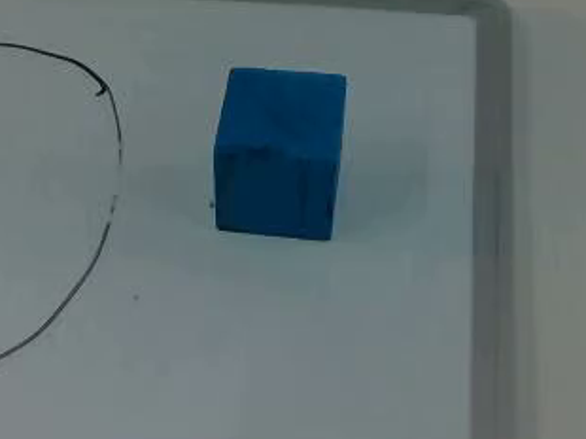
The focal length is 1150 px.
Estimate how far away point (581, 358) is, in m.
0.44
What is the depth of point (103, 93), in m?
0.54
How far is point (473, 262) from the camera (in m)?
0.47
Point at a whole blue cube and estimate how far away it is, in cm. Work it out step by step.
Position in the image: (278, 146)
Endpoints: (269, 233), (285, 71)
Size in the image = sqrt((285 - 269)^2 + (233 - 71)^2) = 163 px
True size: about 6.7 cm
Distance from the camera = focal length * true size / size in the image = 1150 * 6.7 / 163 = 47.3 cm
